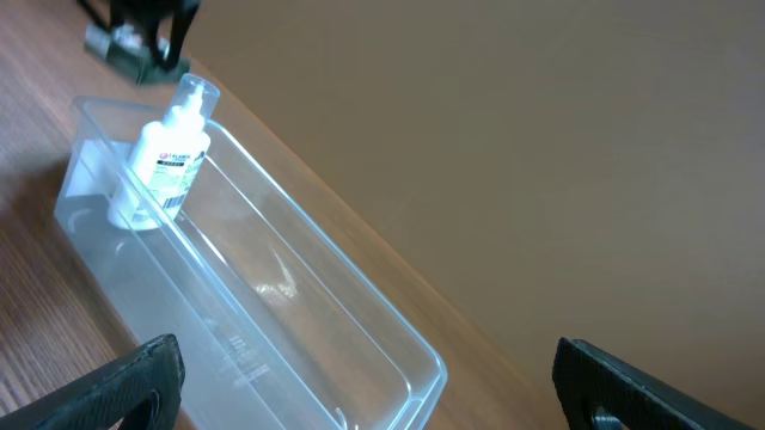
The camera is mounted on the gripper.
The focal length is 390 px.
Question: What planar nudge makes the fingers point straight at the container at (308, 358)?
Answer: left: 6.4 cm, down: 19.3 cm

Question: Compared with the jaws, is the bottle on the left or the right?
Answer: left

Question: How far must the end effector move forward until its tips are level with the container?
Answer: approx. 19.1 cm

